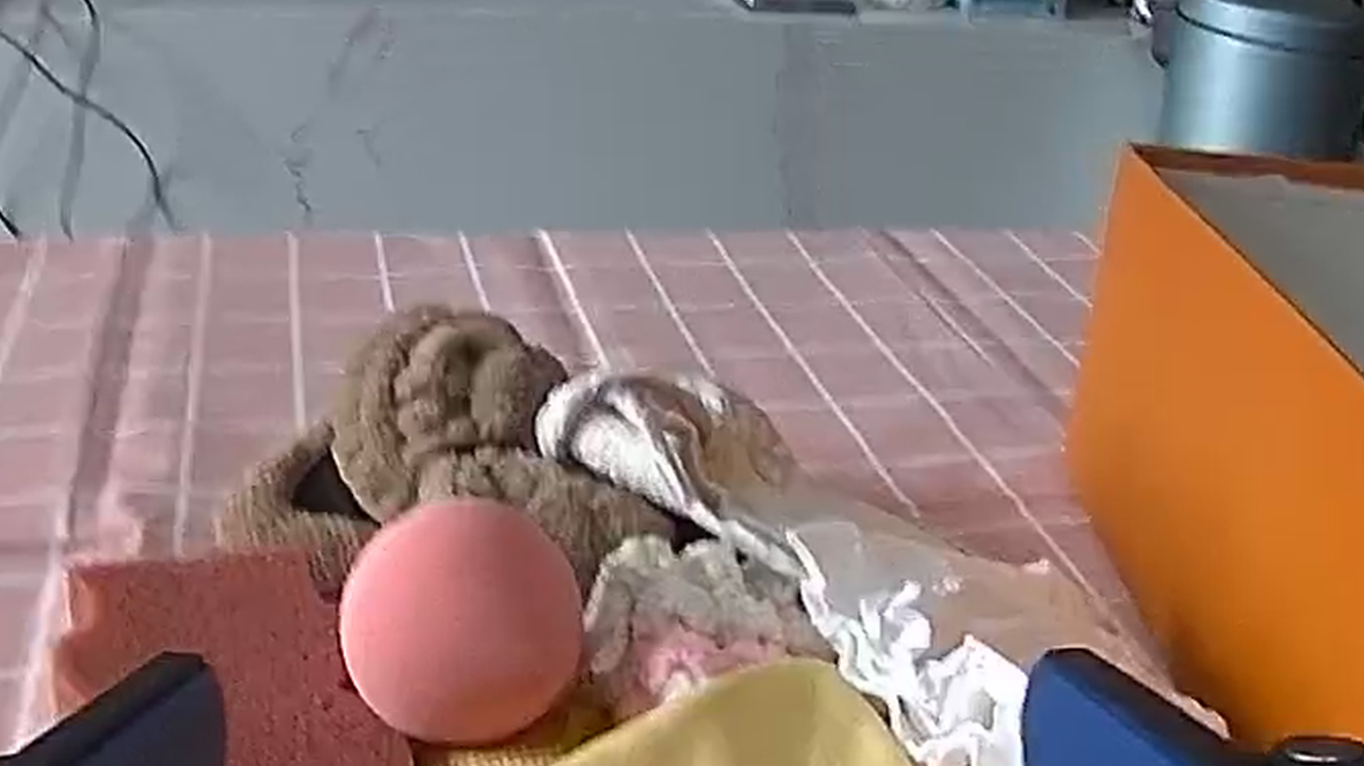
Which side of centre would the reddish sponge appear on in a copy of this photo wrongly mirrored left-to-right once, right or left?
right

If the robot turned its wrist camera as little as possible so that the reddish sponge just slipped out of view, would it turn left or right?
right

